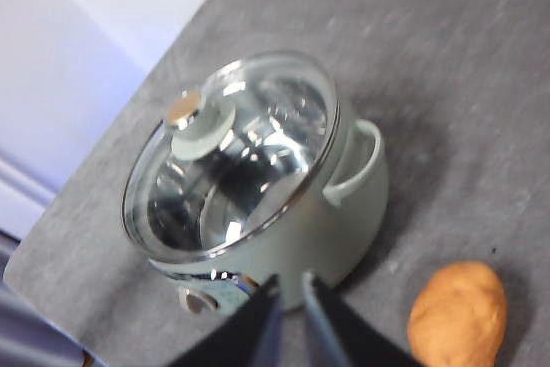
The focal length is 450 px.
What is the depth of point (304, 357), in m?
0.42
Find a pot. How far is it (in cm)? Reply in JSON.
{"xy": [258, 181], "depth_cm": 51.8}
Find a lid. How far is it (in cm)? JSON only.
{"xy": [240, 143], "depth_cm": 50.0}
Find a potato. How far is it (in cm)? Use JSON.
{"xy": [458, 314], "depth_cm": 31.2}
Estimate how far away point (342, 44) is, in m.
0.65
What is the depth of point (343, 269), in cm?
40.3
